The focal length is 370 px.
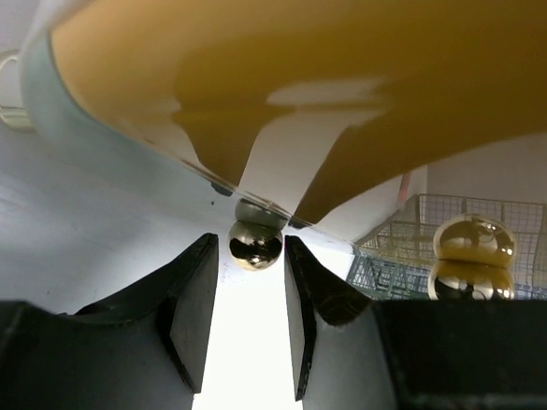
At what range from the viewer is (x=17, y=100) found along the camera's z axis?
0.374 ft

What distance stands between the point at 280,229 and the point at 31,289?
0.319 ft

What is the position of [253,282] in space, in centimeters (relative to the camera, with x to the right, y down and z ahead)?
(-1.4, 5.5, 26.1)

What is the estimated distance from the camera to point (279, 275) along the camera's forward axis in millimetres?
292

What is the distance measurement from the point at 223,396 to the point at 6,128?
20.7cm

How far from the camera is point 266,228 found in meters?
0.147

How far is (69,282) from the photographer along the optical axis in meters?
0.146

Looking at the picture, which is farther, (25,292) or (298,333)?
(25,292)

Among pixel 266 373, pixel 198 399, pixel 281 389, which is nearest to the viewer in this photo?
pixel 198 399

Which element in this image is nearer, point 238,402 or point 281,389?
point 238,402

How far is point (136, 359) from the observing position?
0.063 meters

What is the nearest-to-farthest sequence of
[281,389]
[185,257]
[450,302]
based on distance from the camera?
1. [450,302]
2. [185,257]
3. [281,389]

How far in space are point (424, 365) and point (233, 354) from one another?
0.238m

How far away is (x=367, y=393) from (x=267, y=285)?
0.234 meters

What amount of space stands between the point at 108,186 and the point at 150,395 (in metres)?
0.106

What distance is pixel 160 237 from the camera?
183mm

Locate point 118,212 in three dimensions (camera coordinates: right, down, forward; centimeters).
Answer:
(-6.9, 0.3, 16.1)

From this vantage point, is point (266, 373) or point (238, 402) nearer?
point (238, 402)

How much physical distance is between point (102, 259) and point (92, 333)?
12.2cm

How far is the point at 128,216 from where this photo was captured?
16.6 cm

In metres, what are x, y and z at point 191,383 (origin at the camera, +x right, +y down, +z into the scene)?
(-0.024, 0.052, 0.106)

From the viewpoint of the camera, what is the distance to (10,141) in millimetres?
122

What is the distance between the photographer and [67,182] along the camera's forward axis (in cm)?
14.0
